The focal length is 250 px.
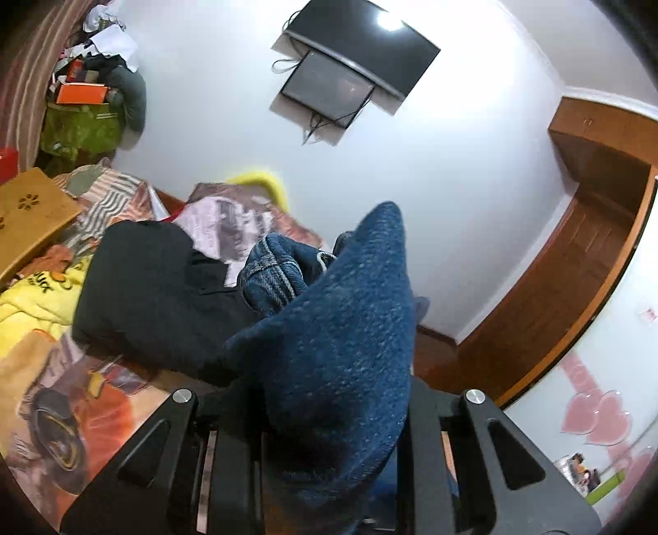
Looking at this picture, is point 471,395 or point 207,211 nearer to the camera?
point 471,395

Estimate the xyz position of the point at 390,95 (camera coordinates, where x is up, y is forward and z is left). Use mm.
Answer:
(912, 1112, -324)

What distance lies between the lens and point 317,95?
103.2cm

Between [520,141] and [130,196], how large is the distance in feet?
7.24

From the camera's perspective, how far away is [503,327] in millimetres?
1743

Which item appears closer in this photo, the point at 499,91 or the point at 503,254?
the point at 499,91

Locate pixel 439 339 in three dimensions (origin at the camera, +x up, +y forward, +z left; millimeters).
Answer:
(-691, 2151, -1025)

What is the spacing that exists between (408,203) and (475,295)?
111.9cm

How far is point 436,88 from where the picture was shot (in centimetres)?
108.5

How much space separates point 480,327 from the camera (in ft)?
6.46

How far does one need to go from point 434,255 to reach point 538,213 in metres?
1.10

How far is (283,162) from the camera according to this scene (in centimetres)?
127.1

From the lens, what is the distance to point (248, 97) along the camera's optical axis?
1.05 metres

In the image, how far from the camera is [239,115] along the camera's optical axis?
3.615 feet

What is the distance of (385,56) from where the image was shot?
936 mm

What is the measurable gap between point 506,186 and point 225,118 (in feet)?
6.07

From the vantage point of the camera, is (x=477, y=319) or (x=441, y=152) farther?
(x=477, y=319)

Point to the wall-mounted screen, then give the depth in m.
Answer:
[361,66], 0.964 m

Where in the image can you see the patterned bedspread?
(53, 382)
